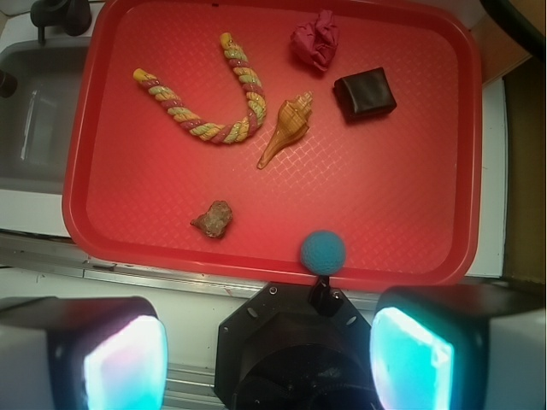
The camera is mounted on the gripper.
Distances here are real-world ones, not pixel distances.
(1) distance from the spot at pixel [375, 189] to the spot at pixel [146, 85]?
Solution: 25.8 centimeters
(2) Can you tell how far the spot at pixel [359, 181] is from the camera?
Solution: 28.7 centimeters
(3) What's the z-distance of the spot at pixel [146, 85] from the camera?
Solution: 28.3 centimeters
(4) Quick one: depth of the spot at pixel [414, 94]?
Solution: 29.2 centimeters
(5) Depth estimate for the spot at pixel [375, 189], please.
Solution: 28.6 centimeters
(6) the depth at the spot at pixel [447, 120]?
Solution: 29.0 centimeters
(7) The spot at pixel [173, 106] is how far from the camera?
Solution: 28.3 centimeters
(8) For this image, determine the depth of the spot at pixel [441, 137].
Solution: 28.9 centimeters
